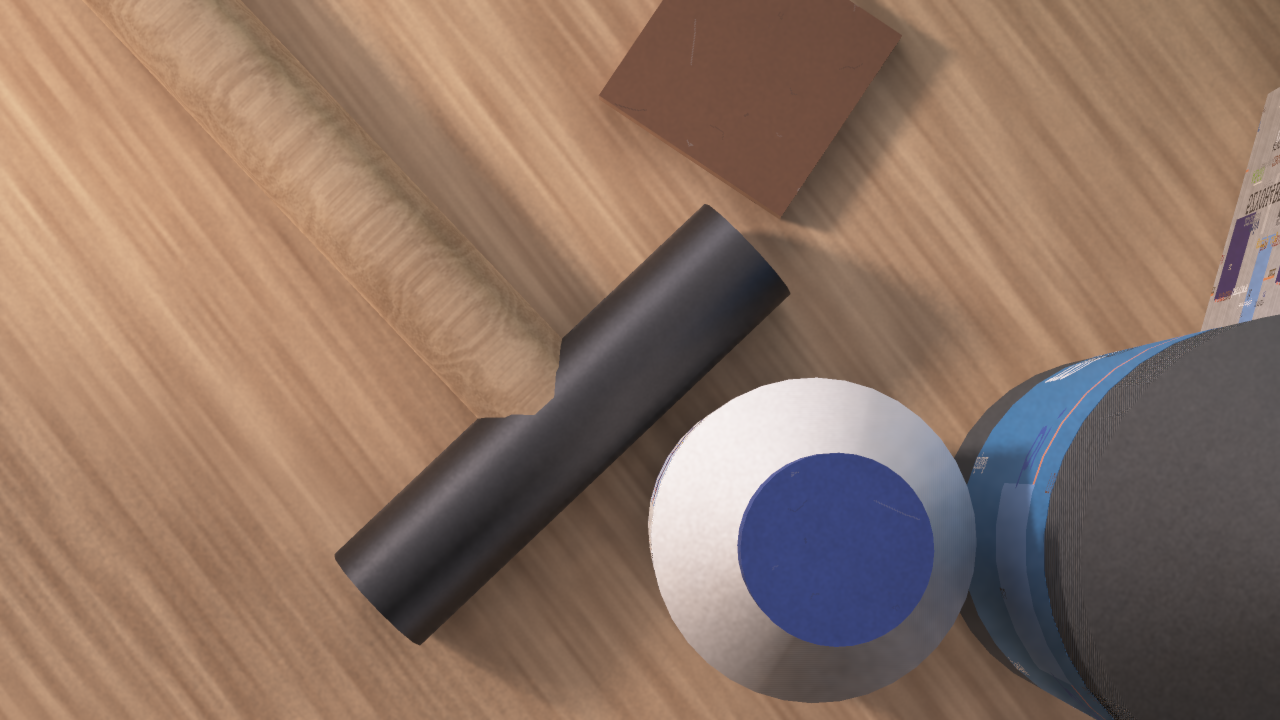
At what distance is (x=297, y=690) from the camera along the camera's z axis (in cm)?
58.0

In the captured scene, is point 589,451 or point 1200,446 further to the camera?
point 589,451

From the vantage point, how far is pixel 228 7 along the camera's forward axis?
1.854 ft

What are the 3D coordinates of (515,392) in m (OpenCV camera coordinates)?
(-0.026, 0.007, 0.557)

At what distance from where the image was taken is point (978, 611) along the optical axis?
0.539 meters

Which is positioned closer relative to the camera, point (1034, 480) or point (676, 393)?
point (1034, 480)

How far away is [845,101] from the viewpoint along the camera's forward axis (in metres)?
0.579

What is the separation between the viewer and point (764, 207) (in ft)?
1.906

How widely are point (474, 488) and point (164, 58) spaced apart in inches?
4.45

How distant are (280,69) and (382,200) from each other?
36 millimetres

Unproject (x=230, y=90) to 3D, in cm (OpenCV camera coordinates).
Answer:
(-8.7, -5.7, 56.0)

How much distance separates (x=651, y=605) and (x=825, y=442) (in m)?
0.153

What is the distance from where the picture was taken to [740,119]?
1.899 feet

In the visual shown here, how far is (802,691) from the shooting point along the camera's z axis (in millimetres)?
455

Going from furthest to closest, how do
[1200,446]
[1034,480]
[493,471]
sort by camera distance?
[493,471], [1034,480], [1200,446]

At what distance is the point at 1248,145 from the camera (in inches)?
23.05

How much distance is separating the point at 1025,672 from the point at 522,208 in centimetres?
15.2
